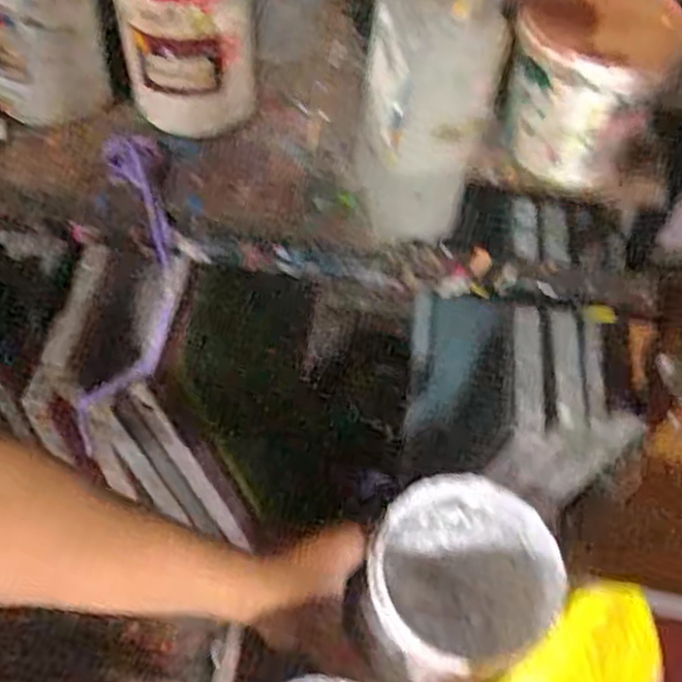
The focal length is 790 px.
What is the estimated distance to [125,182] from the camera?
621 mm

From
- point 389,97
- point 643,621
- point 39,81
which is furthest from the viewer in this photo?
point 39,81

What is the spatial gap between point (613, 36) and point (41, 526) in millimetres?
582

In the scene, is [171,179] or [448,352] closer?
[171,179]

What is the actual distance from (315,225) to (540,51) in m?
0.216

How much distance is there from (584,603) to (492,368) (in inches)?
21.55

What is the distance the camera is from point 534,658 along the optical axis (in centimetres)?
35.4

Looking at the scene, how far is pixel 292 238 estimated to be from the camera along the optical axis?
62.9 centimetres

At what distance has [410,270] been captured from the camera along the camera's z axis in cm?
62.5

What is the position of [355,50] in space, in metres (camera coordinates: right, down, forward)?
(0.014, -0.281, 0.746)

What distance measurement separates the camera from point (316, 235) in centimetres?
63.3

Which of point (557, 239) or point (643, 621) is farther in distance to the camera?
point (557, 239)

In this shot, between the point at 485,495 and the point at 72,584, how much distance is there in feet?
0.714

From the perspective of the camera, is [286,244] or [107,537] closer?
[107,537]

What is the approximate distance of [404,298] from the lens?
2.977ft

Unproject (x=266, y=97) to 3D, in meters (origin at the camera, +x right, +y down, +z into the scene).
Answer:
(-0.066, -0.215, 0.687)

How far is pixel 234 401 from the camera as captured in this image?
1.011 m

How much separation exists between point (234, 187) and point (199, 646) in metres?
0.655

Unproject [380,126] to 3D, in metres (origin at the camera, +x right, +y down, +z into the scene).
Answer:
(0.027, -0.146, 0.529)

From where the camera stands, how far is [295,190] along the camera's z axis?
0.650m

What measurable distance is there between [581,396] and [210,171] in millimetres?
393

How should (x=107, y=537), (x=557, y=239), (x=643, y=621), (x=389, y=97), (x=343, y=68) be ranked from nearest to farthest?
(x=643, y=621) < (x=107, y=537) < (x=389, y=97) < (x=343, y=68) < (x=557, y=239)

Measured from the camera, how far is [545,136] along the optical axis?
62.1cm
